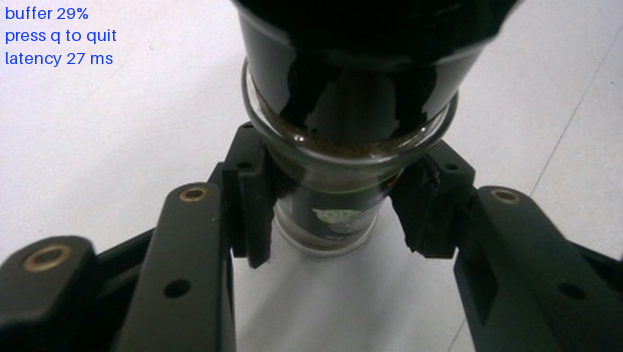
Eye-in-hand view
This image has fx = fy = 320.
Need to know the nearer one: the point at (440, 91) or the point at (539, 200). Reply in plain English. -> Of the point at (440, 91) and the point at (539, 200), the shallower in depth is the point at (440, 91).
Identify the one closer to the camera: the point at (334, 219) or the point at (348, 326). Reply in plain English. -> Comparing the point at (334, 219) with the point at (348, 326), the nearer to the camera is the point at (334, 219).
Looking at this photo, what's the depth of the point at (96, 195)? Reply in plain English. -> The camera sees the point at (96, 195) at a depth of 5.2 inches.
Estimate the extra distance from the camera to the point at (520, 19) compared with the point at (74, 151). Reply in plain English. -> The depth gap between the point at (74, 151) and the farther point at (520, 19) is 1.8 inches.
